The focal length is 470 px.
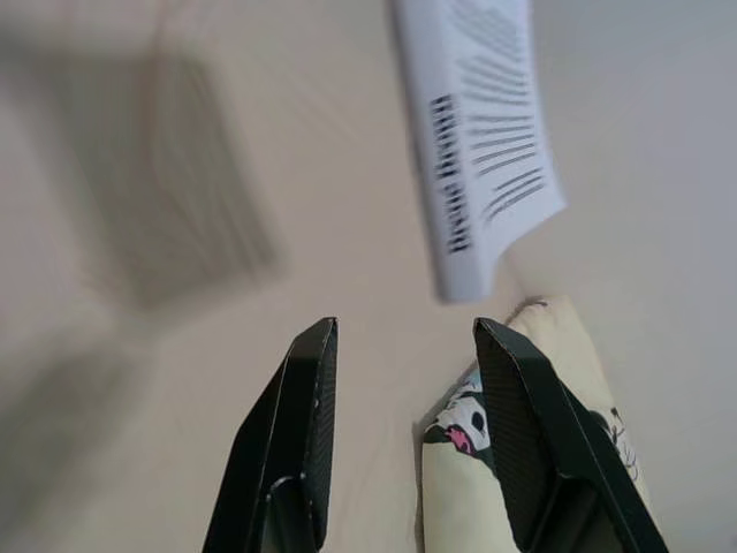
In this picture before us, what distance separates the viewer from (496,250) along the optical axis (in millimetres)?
152

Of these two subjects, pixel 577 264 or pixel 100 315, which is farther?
pixel 577 264

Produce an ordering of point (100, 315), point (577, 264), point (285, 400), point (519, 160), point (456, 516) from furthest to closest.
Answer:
point (577, 264) → point (456, 516) → point (100, 315) → point (519, 160) → point (285, 400)

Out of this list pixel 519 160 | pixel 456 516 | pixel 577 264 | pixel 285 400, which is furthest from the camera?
pixel 577 264

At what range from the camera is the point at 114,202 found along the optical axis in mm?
349

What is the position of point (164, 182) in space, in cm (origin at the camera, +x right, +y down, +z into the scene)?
(-16.8, -7.2, 38.6)

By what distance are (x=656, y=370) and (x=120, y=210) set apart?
35.66 inches

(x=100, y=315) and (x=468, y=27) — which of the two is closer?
(x=468, y=27)

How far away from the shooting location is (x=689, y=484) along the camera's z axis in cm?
87.2

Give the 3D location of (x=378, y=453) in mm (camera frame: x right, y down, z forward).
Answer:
(10, 177, 453)

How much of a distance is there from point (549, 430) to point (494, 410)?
24 mm

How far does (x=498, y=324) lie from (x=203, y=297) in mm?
313

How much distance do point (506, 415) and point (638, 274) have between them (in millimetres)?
878

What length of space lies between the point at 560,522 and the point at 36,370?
311 millimetres

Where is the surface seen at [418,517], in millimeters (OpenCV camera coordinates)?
(50, 245, 464)

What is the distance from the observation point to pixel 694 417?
33.19 inches

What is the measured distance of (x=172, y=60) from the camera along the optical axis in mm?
431

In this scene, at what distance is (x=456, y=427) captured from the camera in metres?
0.509

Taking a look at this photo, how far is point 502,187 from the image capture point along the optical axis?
166mm

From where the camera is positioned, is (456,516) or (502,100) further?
(456,516)

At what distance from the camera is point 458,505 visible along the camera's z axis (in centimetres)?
46.9

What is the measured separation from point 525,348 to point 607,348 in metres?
0.910

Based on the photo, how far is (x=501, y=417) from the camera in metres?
0.093
